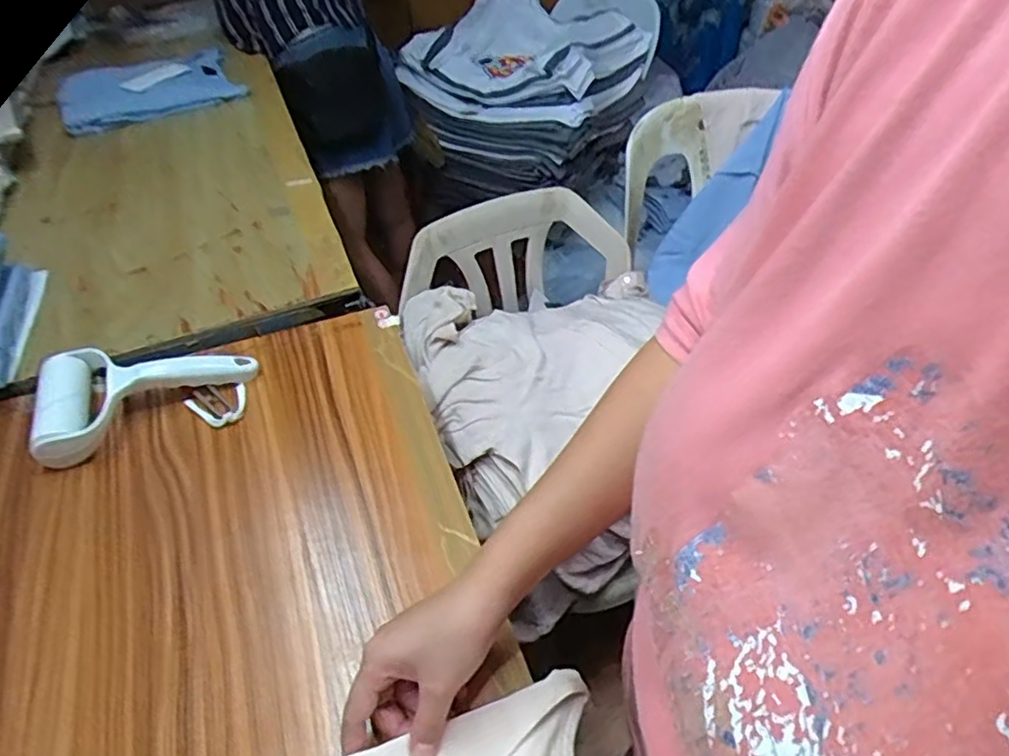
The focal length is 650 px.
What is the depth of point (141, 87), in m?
1.030
